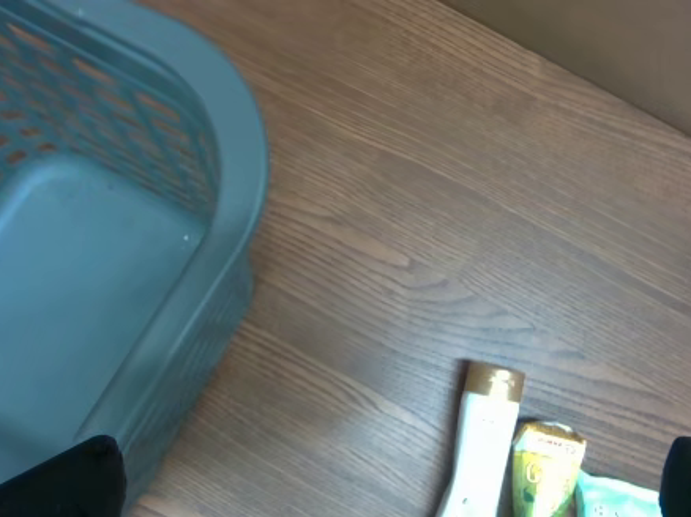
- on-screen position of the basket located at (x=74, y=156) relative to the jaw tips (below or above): above
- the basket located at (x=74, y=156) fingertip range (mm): 447
